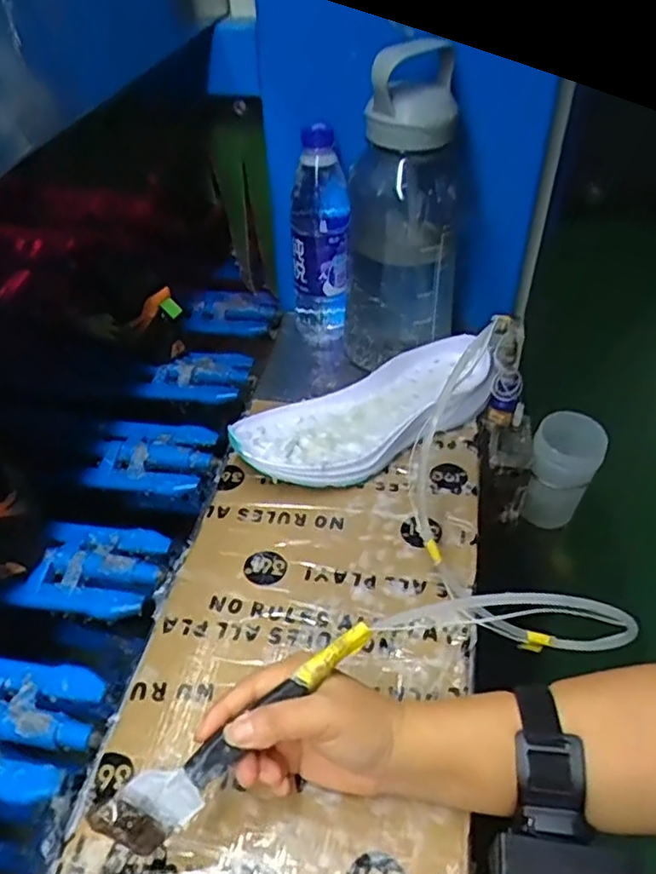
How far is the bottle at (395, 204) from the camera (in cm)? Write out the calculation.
Opposite edges: (407, 41), (397, 355)
Physical size ≈ 28.8 cm
Size in the image = √((407 − 397)² + (355 − 41)²) = 314 px
Focal length ≈ 660 px
Distance from the camera = focal length × physical size / size in the image = 660 × 28.8 / 314 = 60.5 cm
